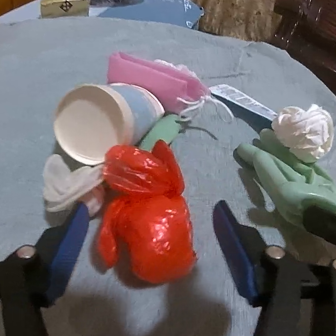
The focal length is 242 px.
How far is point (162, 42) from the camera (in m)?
0.388
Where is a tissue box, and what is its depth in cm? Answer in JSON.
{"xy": [63, 3], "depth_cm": 45.8}
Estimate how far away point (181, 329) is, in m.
0.107
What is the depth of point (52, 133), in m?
0.212
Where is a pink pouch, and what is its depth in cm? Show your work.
Position in the image: (150, 77)
Edge pixels: (109, 57), (203, 102)
Size in pixels = sqrt((203 - 109)**2 + (102 - 57)**2) = 104 px
Real size ~ 9.0 cm
Distance from the camera = focal length * real size / size in pixels = 242 * 9.0 / 104 = 20.9 cm
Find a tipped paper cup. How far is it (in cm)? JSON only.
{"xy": [95, 125], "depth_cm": 14.4}
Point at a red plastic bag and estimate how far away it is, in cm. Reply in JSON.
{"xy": [150, 239], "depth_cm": 10.5}
